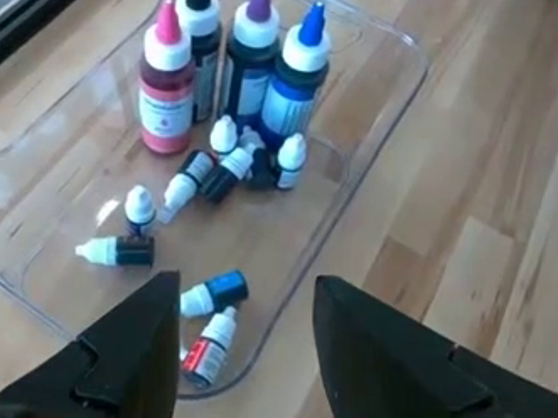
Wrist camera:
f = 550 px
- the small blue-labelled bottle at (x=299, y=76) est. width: 3.0 cm
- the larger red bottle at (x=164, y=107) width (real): 3.2 cm
